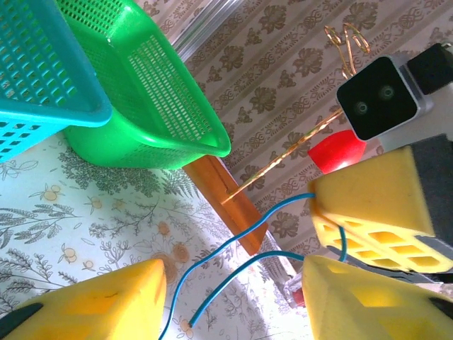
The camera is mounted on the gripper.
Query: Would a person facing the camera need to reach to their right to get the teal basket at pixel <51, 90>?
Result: yes
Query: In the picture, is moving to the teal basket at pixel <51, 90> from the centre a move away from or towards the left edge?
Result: towards
